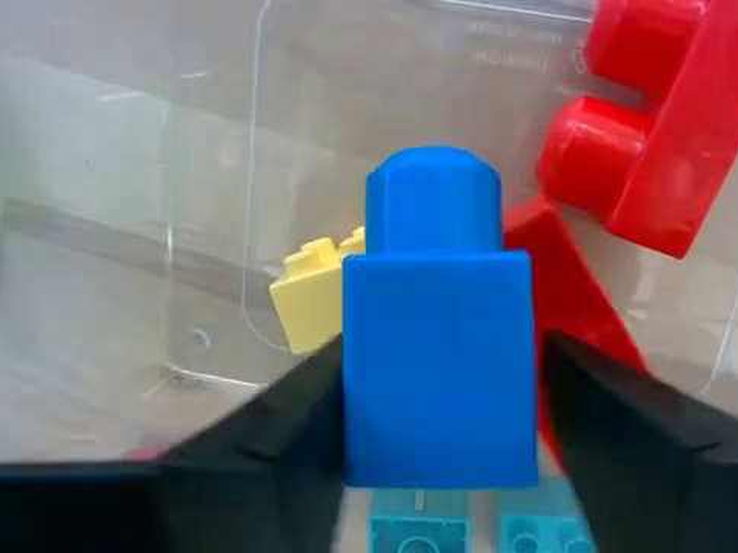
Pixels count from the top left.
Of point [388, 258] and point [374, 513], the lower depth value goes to point [388, 258].
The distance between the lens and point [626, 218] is 11.1 centimeters.
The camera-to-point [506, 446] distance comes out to 8.0 centimeters.
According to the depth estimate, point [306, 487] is 6.9 centimeters from the camera.
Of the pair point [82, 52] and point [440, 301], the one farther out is point [82, 52].
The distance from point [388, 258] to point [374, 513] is 10.8 centimeters.
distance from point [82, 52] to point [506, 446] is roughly 16.3 centimeters
